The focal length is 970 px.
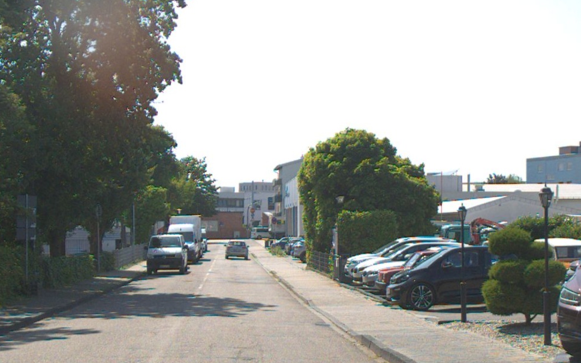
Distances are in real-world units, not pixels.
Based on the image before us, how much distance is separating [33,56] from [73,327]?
1450 cm

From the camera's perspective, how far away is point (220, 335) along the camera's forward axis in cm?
1699

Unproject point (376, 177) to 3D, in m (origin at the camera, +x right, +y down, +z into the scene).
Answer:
(3.76, -0.19, 42.17)

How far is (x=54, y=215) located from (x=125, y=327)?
14625 millimetres

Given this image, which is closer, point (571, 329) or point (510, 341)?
point (571, 329)

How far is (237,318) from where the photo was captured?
2159 cm

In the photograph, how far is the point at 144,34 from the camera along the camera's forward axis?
115 feet

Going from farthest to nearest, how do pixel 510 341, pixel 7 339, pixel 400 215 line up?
pixel 400 215 > pixel 7 339 > pixel 510 341

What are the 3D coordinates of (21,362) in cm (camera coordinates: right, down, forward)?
(-366, 235, 1301)

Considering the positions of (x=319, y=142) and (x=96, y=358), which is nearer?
(x=96, y=358)

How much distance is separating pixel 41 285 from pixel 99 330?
1575 cm

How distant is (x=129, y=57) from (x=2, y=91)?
510cm

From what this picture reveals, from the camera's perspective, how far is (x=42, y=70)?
31.4 meters

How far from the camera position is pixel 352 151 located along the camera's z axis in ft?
141

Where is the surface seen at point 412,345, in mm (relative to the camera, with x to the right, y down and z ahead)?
(1903, 2439, 14984)

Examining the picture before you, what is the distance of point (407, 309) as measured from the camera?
24.9 metres

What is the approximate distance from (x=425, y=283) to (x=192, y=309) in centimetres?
601

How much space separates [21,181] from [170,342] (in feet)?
60.1

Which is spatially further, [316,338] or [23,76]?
[23,76]

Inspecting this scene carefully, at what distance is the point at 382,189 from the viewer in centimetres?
4227

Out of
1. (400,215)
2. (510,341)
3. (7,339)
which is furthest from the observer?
(400,215)

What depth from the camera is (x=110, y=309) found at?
25.2m

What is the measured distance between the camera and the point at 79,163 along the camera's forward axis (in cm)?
3482
